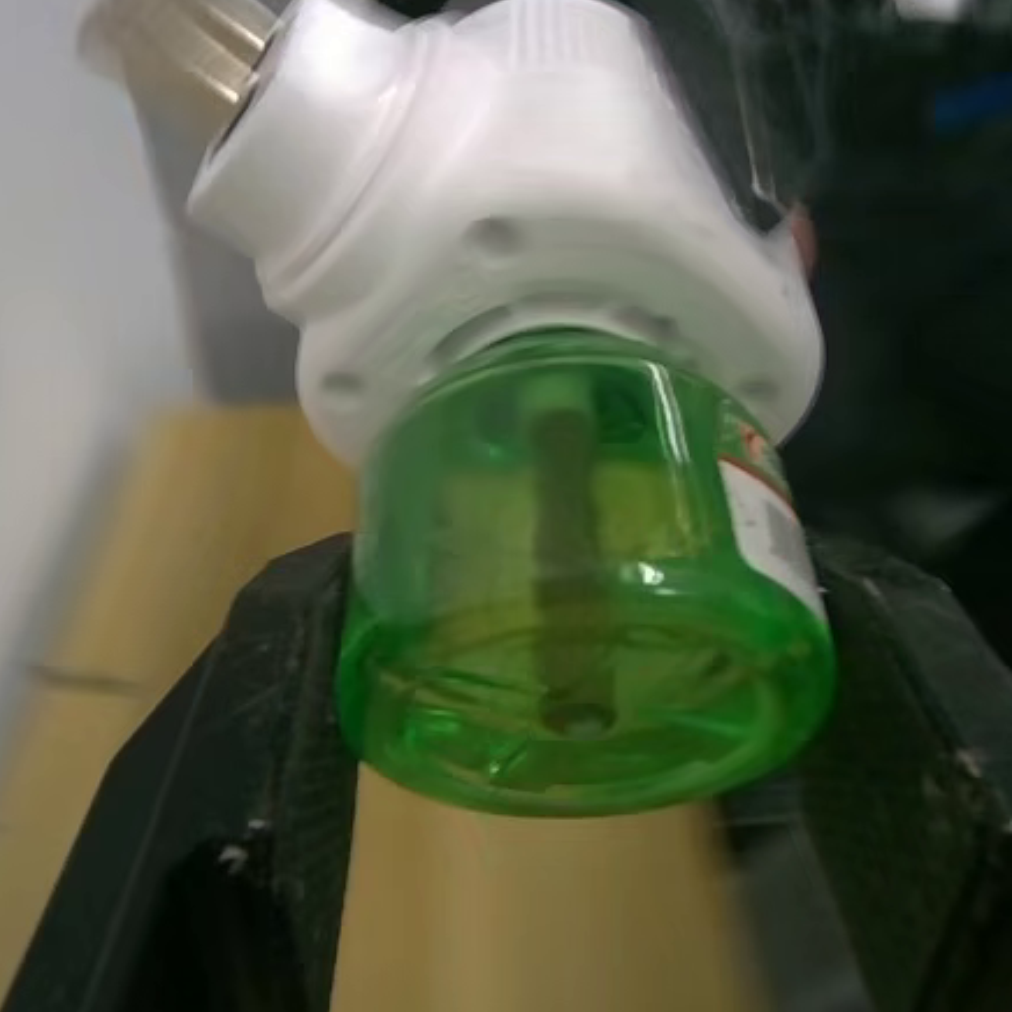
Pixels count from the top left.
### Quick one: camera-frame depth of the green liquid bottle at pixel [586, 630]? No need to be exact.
The estimated depth of the green liquid bottle at pixel [586, 630] from the camera is 69 mm.

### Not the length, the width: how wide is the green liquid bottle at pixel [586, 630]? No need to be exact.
The physical width of the green liquid bottle at pixel [586, 630] comes out to 38 mm.

